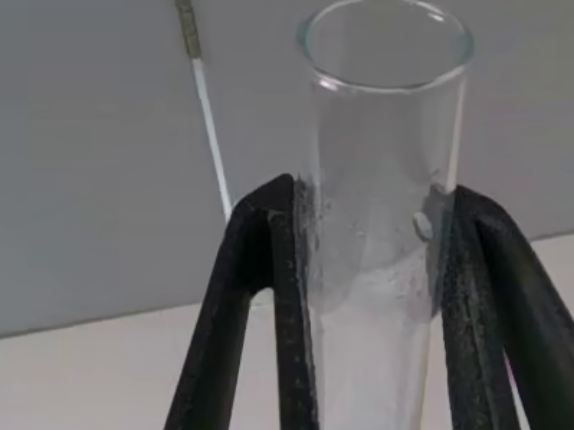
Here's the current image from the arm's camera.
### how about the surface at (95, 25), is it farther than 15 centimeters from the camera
yes

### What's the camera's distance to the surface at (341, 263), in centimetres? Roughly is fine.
12

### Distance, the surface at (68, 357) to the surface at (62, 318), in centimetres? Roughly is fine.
2

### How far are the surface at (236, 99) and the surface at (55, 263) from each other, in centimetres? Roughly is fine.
13

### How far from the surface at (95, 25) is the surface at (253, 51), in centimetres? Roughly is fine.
6

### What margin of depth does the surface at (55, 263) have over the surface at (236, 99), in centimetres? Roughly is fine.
6

